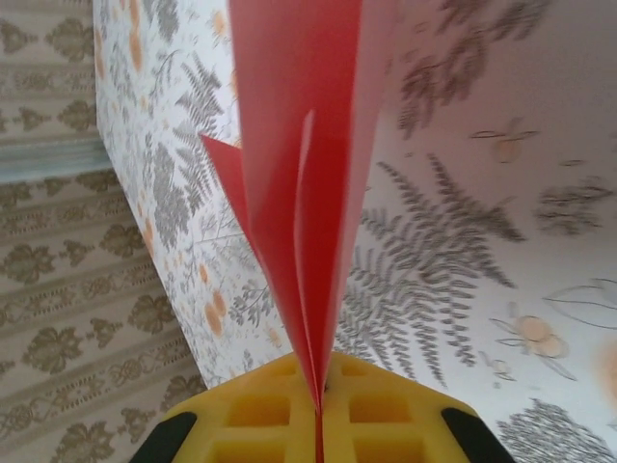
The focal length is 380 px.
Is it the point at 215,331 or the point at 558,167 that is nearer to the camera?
the point at 558,167

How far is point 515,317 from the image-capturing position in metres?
0.144

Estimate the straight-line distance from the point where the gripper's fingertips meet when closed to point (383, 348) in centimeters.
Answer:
12.5

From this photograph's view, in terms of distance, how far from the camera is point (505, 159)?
13.2 cm

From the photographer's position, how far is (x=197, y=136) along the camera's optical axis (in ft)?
1.094

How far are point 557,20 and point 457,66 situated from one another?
0.108 ft

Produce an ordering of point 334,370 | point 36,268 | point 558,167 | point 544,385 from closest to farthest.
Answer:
point 334,370, point 558,167, point 544,385, point 36,268

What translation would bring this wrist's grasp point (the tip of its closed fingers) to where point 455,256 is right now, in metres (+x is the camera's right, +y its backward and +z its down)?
(0.059, -0.064, -0.024)

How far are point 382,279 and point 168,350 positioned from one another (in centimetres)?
49.5

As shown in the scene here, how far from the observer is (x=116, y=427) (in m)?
0.507

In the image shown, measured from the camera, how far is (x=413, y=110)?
156mm

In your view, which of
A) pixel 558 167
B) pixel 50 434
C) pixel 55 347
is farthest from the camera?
pixel 55 347

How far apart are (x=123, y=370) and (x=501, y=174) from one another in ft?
1.904

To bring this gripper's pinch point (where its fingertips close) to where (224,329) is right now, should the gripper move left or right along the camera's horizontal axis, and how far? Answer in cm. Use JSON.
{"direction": "left", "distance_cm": 9.7}

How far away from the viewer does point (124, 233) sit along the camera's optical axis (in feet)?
2.140

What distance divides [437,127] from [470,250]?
0.168 feet

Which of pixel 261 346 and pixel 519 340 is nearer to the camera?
pixel 519 340

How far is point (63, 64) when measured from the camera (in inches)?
21.40

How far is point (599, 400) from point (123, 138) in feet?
1.908

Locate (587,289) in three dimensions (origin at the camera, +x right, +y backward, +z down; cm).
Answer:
(9.1, -12.2, 1.9)

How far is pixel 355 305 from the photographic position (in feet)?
0.718

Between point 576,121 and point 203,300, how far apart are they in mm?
398

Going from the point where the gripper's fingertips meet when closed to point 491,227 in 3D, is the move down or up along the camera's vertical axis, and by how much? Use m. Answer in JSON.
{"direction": "up", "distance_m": 0.036}

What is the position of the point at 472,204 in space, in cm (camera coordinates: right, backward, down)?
(6.3, -14.6, -1.1)

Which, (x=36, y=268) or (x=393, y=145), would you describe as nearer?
(x=393, y=145)

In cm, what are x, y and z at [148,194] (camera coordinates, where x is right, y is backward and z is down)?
(-21.9, -50.3, -5.1)

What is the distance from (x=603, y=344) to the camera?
123 millimetres
